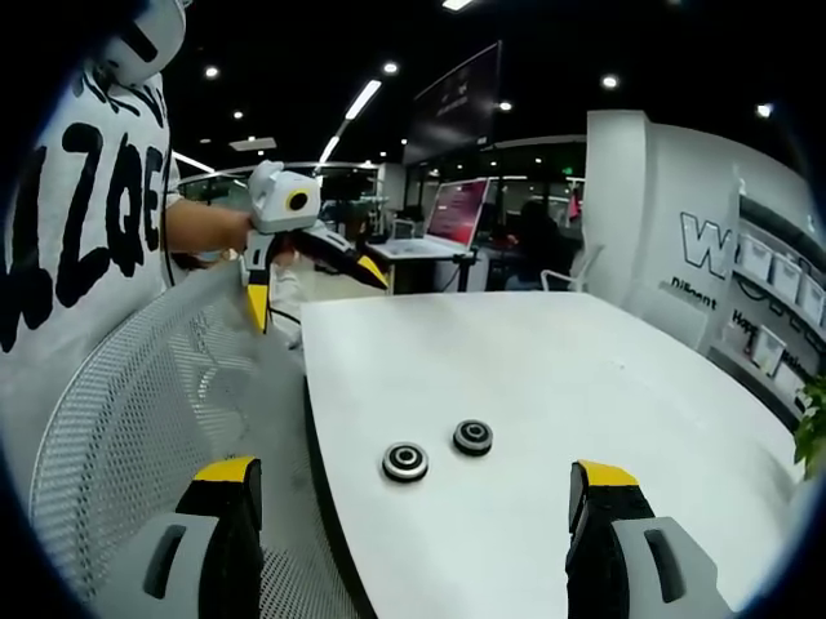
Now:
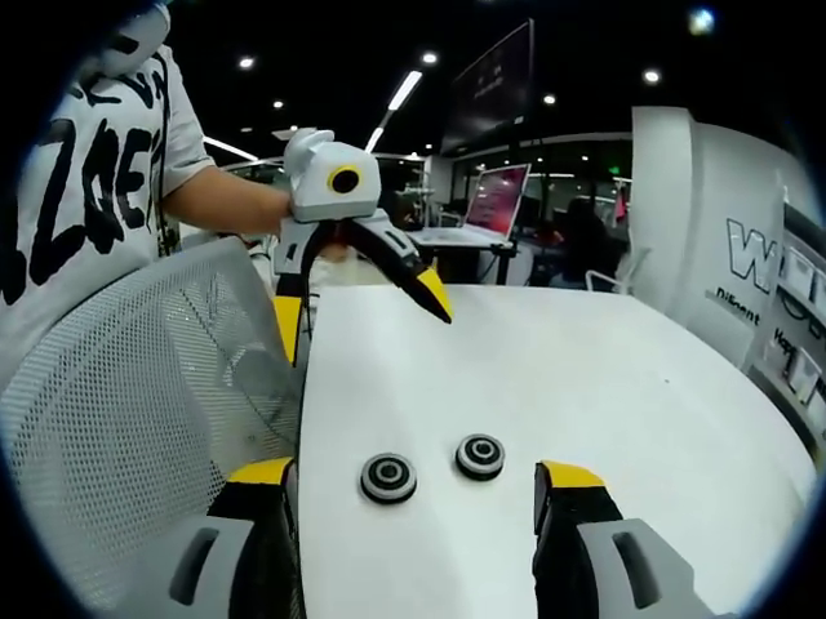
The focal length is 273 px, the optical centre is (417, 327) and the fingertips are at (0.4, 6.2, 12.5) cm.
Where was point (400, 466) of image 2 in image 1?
[414, 451]
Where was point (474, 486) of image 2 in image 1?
[471, 461]
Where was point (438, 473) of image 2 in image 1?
[441, 453]
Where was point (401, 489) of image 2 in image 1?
[417, 469]
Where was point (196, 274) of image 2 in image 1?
[211, 297]
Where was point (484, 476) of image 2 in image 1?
[478, 452]
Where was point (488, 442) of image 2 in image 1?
[478, 426]
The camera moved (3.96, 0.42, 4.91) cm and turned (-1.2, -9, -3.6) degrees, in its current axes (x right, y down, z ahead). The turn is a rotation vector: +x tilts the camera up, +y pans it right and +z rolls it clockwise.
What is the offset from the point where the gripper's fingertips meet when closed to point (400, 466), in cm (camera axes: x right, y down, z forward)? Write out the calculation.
Same point in image 1: (414, 451)
Lens distortion: small
Corrected for the turn = (414, 451) rotated by (1.2, 9, 3.6) degrees = (449, 446)
Disparity in x = 449 - 400 = 49 px
Pixels from centre = 449 - 417 = 32 px
Depth = (focal length × move right - pixels from centre × move ahead) / disparity = (273 × 3.96 - 32 × 4.91) / 49 = (1081.08 - 157.12) / 49 = 923.96 / 49 = 18.9 cm
Right of the camera ≈ -1.3 cm
Down from the camera ≈ 10.6 cm
Offset = (right, down, depth) - fingertips = (-1.3, 10.6, 18.9) - (0.4, 6.2, 12.5) = (-1.7, 4.4, 6.4) cm
Between the fingers? no
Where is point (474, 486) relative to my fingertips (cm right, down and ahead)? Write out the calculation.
Same point in image 1: (471, 461)
Lens distortion: too large to triangulate
Depth by eye ≈ 19.7 cm
Right of the camera ≈ 4.7 cm
Down from the camera ≈ 13.3 cm
Offset = (right, down, depth) - fingertips = (4.7, 13.3, 19.7) - (0.4, 6.2, 12.5) = (4.3, 7.1, 7.2) cm
Between the fingers? no
